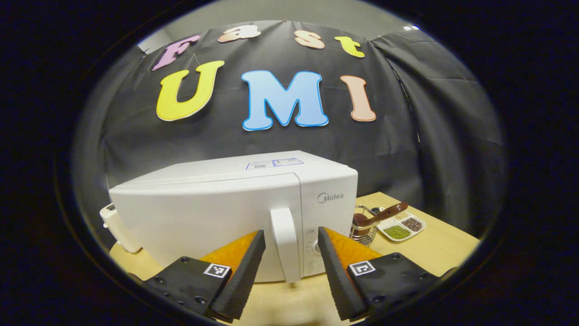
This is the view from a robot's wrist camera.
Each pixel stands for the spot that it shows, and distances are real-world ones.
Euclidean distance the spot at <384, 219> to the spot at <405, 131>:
80.2 centimeters
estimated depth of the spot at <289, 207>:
15.3 centimeters
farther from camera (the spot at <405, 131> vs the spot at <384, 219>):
the spot at <405, 131>
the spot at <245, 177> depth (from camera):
15.8 centimeters
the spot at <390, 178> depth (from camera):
66.9 centimeters
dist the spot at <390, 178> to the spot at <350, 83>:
63.1 centimeters
